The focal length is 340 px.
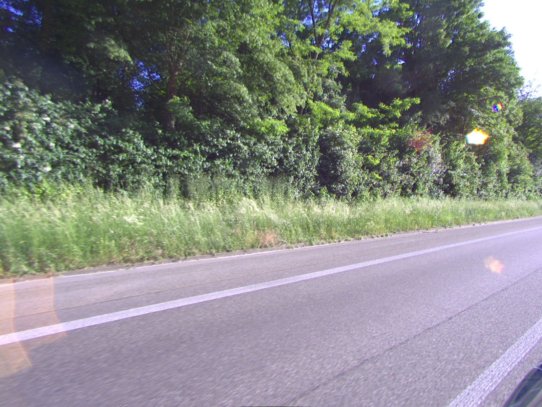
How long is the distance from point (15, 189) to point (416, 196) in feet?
72.8

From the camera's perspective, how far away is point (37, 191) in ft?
32.7

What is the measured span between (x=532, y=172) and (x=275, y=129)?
43.0 meters

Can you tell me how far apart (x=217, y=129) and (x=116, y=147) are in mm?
4987

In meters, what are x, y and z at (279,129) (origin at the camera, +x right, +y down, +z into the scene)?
(0.39, -3.29, 15.59)

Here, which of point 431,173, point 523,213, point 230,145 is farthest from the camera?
point 523,213

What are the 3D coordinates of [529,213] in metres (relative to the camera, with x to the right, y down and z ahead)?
(21.56, 0.83, 27.86)

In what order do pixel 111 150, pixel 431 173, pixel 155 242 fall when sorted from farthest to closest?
pixel 431 173 → pixel 111 150 → pixel 155 242

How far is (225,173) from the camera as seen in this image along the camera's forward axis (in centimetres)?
1424

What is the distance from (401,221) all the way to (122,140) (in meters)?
11.9

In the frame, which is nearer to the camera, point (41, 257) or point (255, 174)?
point (41, 257)

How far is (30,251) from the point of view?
6536 mm

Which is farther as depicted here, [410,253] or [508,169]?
[508,169]

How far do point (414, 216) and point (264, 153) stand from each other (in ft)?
24.8

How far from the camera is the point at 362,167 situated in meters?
19.9

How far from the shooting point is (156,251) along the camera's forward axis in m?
7.91

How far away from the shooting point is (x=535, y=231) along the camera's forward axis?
1508cm

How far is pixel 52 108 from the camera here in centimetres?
1028

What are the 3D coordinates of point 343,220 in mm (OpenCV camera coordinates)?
(2763, 624, 12824)

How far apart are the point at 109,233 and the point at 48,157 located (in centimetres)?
422

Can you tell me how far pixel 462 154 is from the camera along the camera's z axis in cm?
2799

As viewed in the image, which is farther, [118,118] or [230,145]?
[230,145]

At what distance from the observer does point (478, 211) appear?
810 inches
